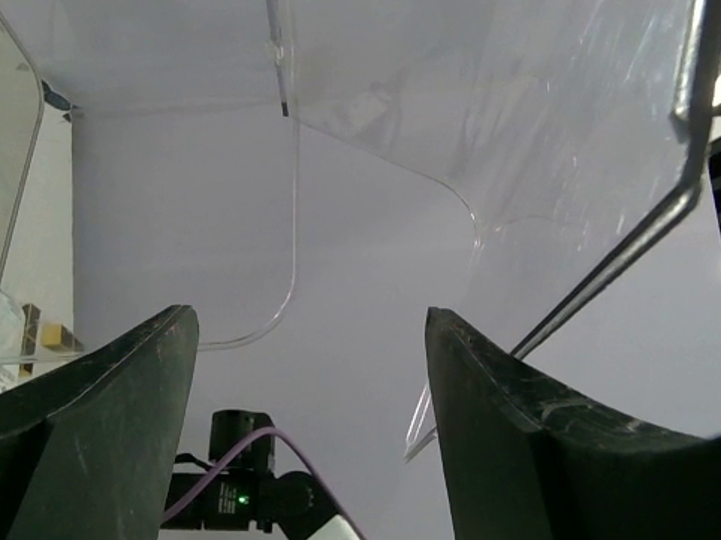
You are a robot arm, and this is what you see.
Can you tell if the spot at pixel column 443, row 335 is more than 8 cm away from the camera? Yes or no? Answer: Yes.
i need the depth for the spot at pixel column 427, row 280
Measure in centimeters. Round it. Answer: Approx. 87 cm.
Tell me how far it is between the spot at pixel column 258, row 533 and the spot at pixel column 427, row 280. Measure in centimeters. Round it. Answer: Approx. 43 cm.
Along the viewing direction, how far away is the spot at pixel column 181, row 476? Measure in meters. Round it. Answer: Approx. 0.60 m.
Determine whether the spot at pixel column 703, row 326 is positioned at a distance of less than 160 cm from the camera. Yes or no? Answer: Yes.
